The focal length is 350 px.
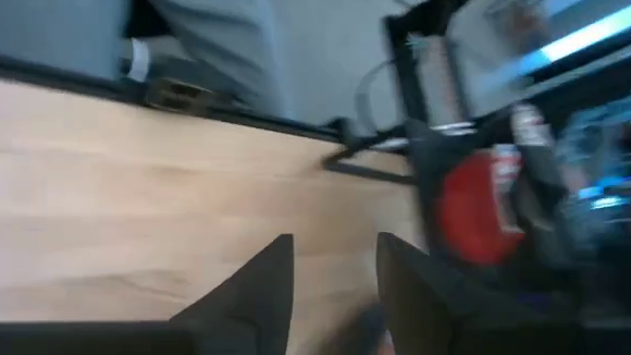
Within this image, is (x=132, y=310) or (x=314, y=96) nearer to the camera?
(x=132, y=310)

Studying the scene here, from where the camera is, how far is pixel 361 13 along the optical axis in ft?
7.99

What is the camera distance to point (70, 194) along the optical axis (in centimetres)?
26.3

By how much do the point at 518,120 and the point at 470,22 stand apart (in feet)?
12.12

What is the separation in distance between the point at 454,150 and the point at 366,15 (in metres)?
2.33

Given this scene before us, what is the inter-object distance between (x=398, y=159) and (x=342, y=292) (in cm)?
26.0

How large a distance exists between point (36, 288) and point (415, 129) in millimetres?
348

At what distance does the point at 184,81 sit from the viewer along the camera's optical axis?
30.0 cm

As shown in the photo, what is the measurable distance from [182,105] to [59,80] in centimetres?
9.7

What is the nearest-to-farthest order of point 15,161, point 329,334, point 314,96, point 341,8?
point 15,161
point 329,334
point 314,96
point 341,8

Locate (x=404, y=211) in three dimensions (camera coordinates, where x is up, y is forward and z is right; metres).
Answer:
(-0.055, 0.567, 0.140)

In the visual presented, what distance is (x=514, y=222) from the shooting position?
0.902 feet

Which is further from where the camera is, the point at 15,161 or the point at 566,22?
the point at 566,22

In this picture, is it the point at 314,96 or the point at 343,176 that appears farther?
the point at 314,96

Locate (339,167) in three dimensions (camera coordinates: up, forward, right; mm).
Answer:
(14, 486, 33)

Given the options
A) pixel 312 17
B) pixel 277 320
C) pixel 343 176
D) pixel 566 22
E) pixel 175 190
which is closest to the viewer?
pixel 277 320

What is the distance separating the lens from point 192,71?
30.8 centimetres

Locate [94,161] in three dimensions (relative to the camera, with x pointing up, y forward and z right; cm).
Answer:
(1.3, 28.2, -18.0)

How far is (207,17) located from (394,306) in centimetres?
59.6

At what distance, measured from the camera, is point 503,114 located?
1.406ft

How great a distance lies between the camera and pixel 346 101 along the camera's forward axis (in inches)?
78.95

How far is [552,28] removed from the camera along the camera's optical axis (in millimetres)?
4381

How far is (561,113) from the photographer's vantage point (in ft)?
1.53
